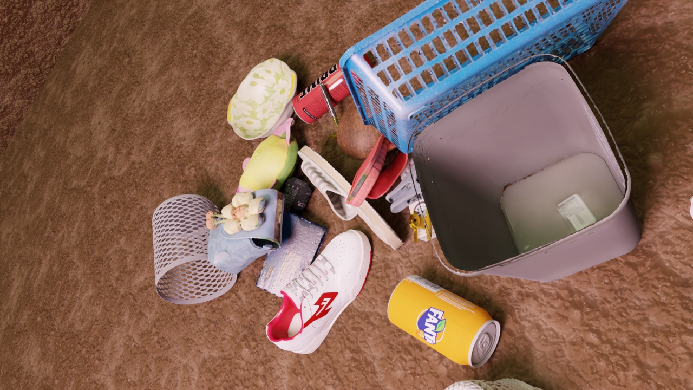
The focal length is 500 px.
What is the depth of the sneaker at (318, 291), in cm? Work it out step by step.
Edge pixels: (365, 234), (279, 348)
True size across the line of sight ~ 23.8 cm
Size in the image = sqrt((365 - 279)**2 + (348 - 234)**2) = 143 px
Depth = focal length * true size / size in the image = 500 * 23.8 / 143 = 83.2 cm
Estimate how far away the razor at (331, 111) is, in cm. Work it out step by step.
Edge pixels: (322, 82), (336, 136)
True size across the line of sight ~ 10.5 cm
Size in the image = sqrt((336 - 322)**2 + (136 - 82)**2) = 56 px
Depth = focal length * true size / size in the image = 500 * 10.5 / 56 = 93.8 cm
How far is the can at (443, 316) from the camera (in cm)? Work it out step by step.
Edge pixels: (391, 292), (494, 349)
True size across the line of sight ~ 16.2 cm
Size in the image = sqrt((494 - 391)**2 + (349 - 292)**2) = 118 px
Depth = focal length * true size / size in the image = 500 * 16.2 / 118 = 68.6 cm
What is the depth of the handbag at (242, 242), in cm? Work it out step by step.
Edge pixels: (208, 261), (283, 196)
True size across the line of sight ~ 17.9 cm
Size in the image = sqrt((283 - 208)**2 + (261 - 196)**2) = 99 px
Depth = focal length * true size / size in the image = 500 * 17.9 / 99 = 90.4 cm
